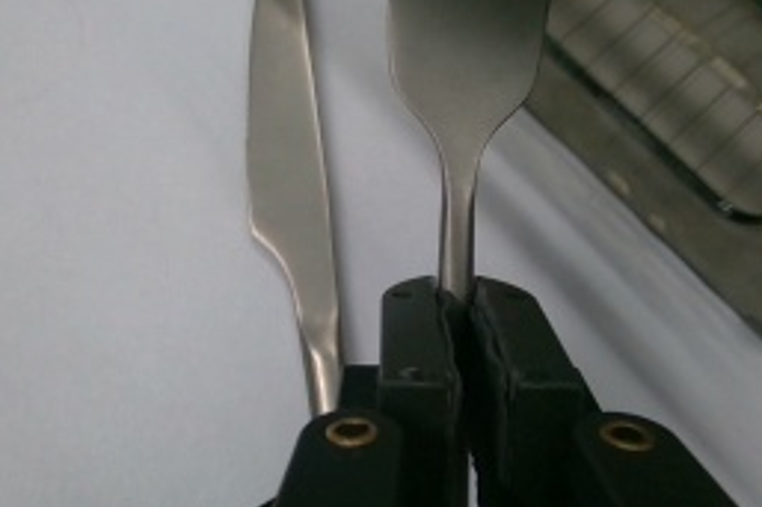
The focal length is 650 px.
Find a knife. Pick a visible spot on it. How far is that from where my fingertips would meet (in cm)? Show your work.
Where the fingertips would meet: pixel (438, 319), depth ≈ 11.2 cm
Knife: pixel (289, 214), depth ≈ 16.7 cm
Ahead = object depth − fingertip depth = 16.7 − 11.2 = 5.5 cm
Right of the fingertips ≈ -3.4 cm
Down from the fingertips ≈ -2.4 cm
Total distance = √(ahead² + right² + down²) = √(5.5² + (-3.4)² + (-2.4)²) = 6.9 cm
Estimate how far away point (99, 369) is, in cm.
16.0
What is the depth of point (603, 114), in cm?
15.4
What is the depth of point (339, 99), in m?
0.176
